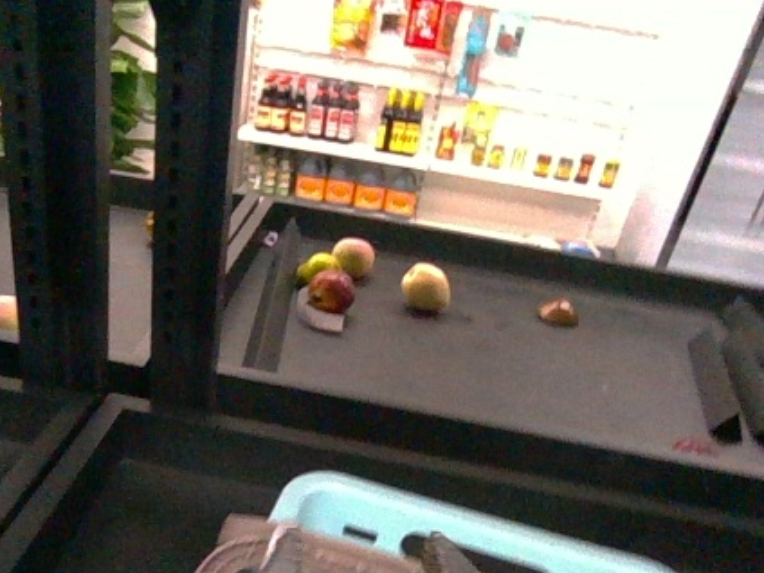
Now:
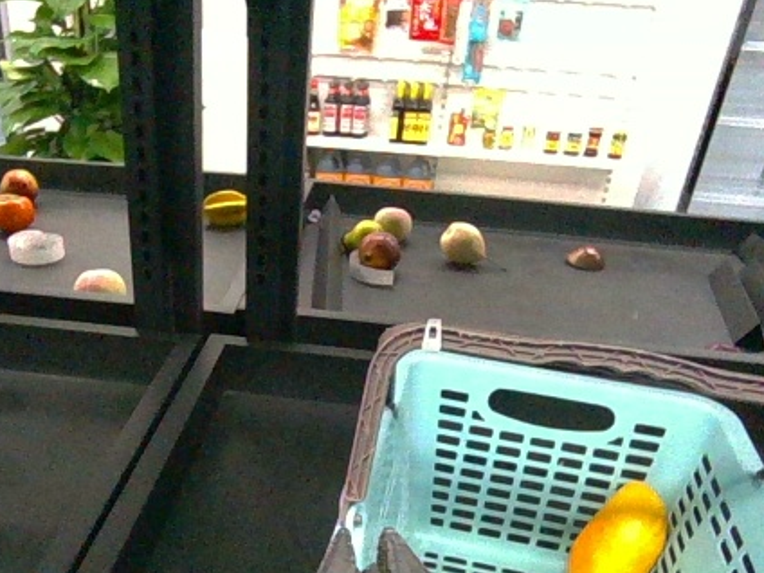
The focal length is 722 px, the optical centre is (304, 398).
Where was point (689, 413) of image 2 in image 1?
out of view
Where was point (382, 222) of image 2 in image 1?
[340, 256]
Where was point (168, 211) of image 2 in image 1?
[63, 250]
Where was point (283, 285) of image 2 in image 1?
[196, 344]
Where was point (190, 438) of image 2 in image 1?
[57, 532]
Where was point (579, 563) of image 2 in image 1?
out of view
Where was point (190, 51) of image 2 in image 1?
[90, 65]
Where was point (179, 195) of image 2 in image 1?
[76, 232]
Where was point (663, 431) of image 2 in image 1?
out of view
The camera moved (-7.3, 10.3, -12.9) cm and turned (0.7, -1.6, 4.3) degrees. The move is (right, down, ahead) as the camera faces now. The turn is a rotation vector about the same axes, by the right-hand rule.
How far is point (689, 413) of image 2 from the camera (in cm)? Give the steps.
Same point in image 1: out of view, so can't triangulate
Depth by eye ≈ 59.2 cm
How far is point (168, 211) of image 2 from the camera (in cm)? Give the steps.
Same point in image 1: (63, 250)
Lens distortion: small
With the camera's turn undone = (63, 250) rotated by (-0.7, 1.6, -4.3) degrees = (76, 278)
Parallax in x = 76 - 168 = -92 px
Pixels from centre = 76 - 304 = -228 px
Depth = (focal length × move right - pixels from centre × move ahead) / parallax = (722 × (-7.3) - (-228) × (-12.9)) / (-92) = (-5270.6 - 2941.2) / (-92) = -8211.8 / (-92) = 89.3 cm
